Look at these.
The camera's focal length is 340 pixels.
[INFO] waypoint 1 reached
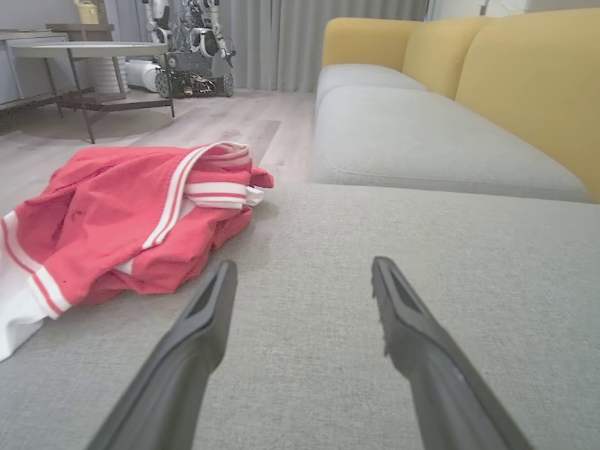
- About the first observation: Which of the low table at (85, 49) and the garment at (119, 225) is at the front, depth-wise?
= garment
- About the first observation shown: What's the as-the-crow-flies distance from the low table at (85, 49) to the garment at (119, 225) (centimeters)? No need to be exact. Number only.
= 185
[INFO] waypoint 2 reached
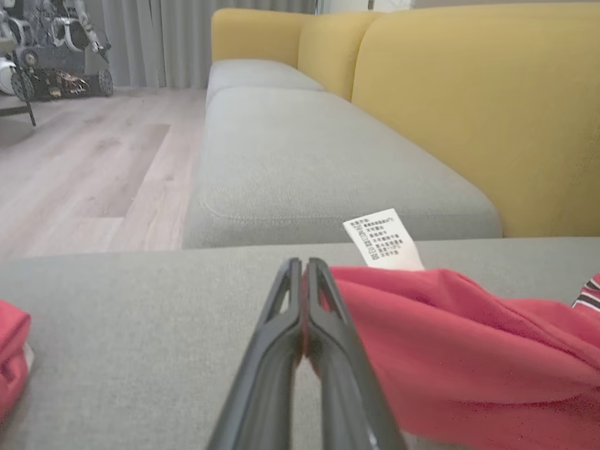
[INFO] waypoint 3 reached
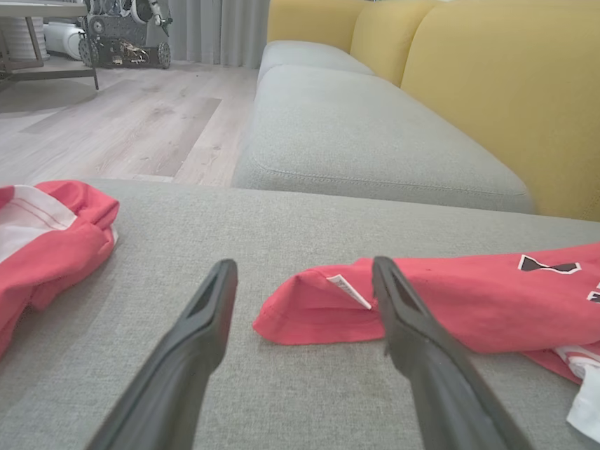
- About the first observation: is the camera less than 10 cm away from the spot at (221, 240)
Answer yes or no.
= No
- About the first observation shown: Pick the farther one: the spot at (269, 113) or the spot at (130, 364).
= spot at (269, 113)
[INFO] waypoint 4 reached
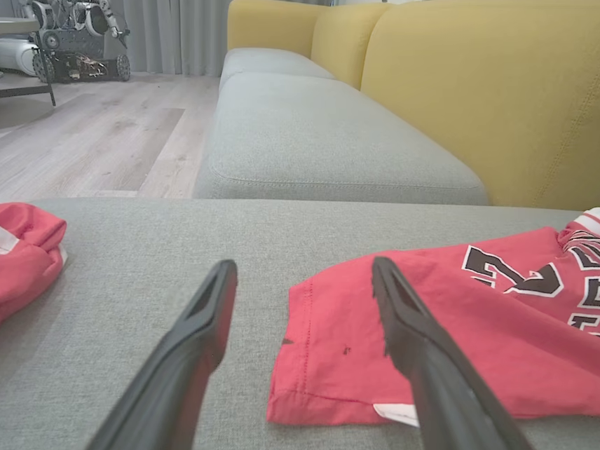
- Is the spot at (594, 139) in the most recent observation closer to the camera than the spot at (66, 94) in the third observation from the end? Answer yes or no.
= Yes
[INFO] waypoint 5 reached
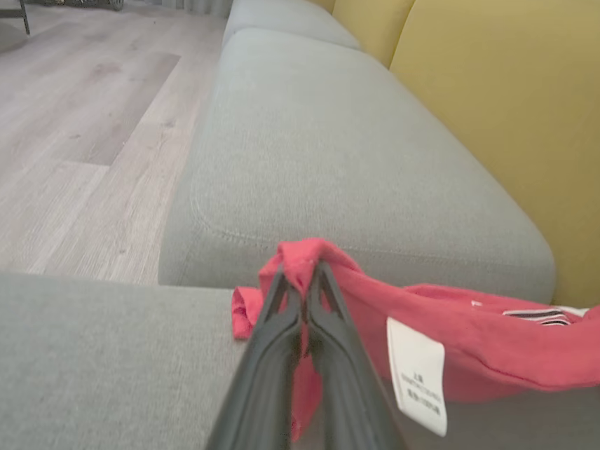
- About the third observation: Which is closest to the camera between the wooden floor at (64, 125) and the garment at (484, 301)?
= garment
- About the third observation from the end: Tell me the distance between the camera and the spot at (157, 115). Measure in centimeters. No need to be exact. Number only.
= 185
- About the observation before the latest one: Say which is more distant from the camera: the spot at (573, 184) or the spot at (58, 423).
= spot at (573, 184)
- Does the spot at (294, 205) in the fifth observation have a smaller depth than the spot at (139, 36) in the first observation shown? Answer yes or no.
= Yes
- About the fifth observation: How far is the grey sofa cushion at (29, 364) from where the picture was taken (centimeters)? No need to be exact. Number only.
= 20
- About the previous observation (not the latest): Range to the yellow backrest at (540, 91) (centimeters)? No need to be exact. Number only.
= 61
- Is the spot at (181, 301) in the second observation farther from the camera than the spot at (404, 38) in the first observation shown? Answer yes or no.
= No
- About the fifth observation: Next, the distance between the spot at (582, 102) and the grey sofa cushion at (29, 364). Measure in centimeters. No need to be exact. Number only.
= 76
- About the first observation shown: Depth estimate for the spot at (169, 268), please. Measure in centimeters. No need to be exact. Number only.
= 27
